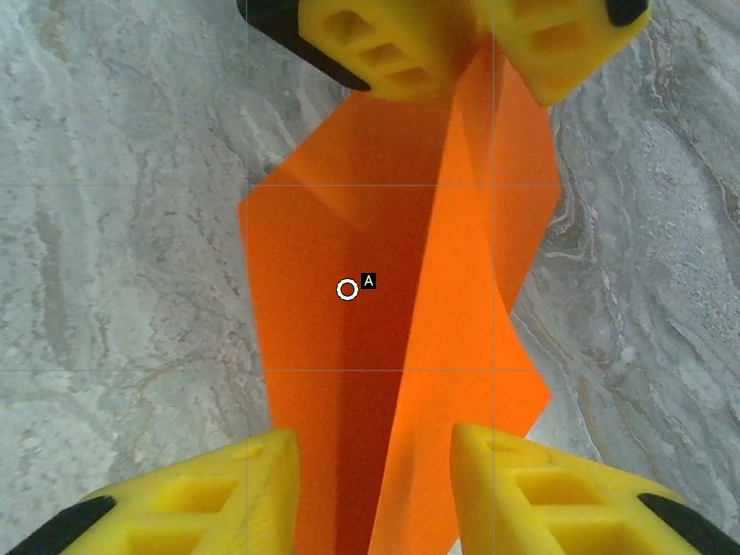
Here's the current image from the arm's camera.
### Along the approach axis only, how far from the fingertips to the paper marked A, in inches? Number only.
2.4

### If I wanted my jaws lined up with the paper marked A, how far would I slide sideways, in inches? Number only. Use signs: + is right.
-0.3

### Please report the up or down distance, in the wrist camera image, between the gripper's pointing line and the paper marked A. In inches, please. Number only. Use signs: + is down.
-0.2

